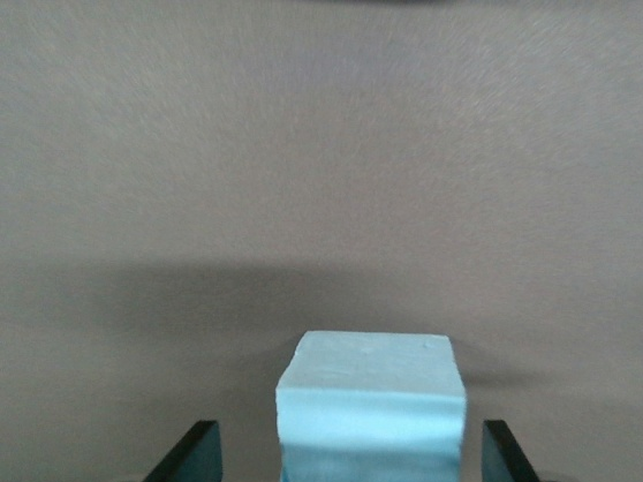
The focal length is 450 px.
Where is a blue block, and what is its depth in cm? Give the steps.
Location: (372, 403)
Edge pixels: (280, 439), (460, 445)
Size in pixels = √((460 − 280)² + (445 − 439)²) = 180 px
Actual size ≈ 5.5 cm
Distance from the camera = focal length × actual size ÷ size in pixels = 450 × 5.5 ÷ 180 = 13.8 cm
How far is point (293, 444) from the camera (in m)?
0.137
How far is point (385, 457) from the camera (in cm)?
13.7
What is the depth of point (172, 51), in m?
0.178
